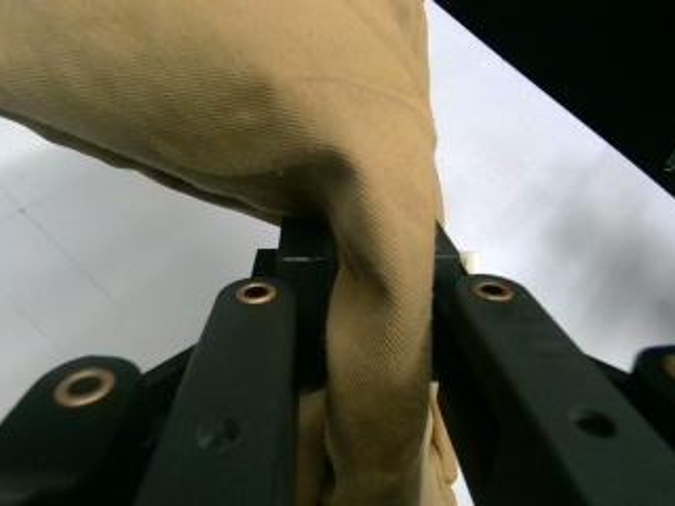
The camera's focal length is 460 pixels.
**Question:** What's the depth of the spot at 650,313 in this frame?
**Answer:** Roughly 34.2cm.

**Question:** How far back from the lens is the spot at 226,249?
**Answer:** Maybe 24.7cm.

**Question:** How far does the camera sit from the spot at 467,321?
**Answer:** Depth: 7.4cm.

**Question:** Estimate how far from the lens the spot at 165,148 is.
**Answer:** 8.5cm or so.

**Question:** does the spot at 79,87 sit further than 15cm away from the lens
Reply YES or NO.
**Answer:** NO

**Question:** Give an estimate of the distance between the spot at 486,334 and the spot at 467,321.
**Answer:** Estimated: 0.5cm.

